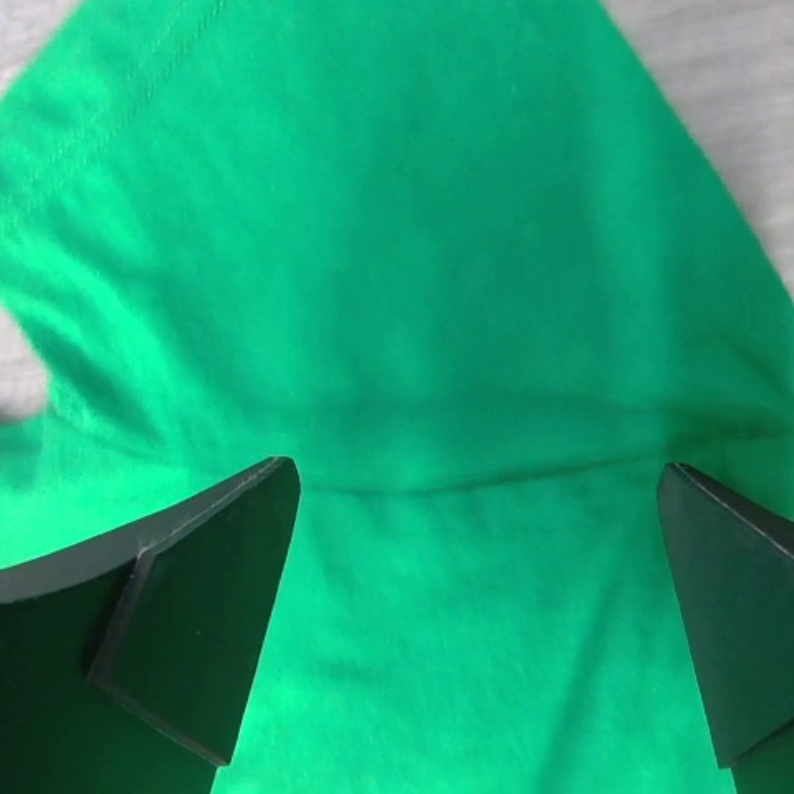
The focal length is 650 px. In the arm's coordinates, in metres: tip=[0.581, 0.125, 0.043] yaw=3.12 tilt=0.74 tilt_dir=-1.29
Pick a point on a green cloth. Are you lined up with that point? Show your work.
Green cloth: at (414, 247)
Going straight down, the gripper lands at: (491, 455)
Error right in the picture: about -0.019 m
Error up in the picture: about 0.052 m
Picture right, in the arm's axes = (cos(yaw), sin(yaw)) = (cos(3.12), sin(3.12)) = (-1.000, 0.022)
Picture up, in the arm's axes = (-sin(yaw), cos(yaw)) = (-0.022, -1.000)
Move = error right * picture right + error up * picture up = -0.019 * (-1.000, 0.022) + 0.052 * (-0.022, -1.000) = (0.018, -0.052) m
New position = tip + move = (0.581, 0.125) + (0.018, -0.052) = (0.599, 0.073) m
Distance to move = sqrt(0.018^2 + (-0.052)^2) = 0.055 m
Lined up (within 0.02 m)? 0.055 >= 0.02, so no
